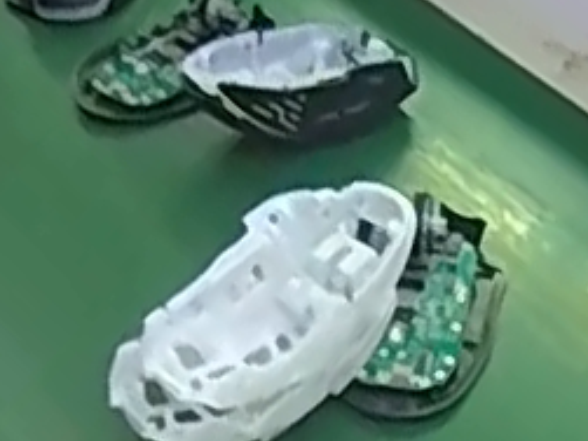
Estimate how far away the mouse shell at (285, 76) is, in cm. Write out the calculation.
Opposite edges: (189, 91), (416, 65)
Physical size ≈ 11.4 cm
Size in the image = √((416 − 189)² + (91 − 65)²) = 228 px
Focal length ≈ 1320 px
Depth = focal length × physical size ÷ size in the image = 1320 × 11.4 ÷ 228 = 66.0 cm
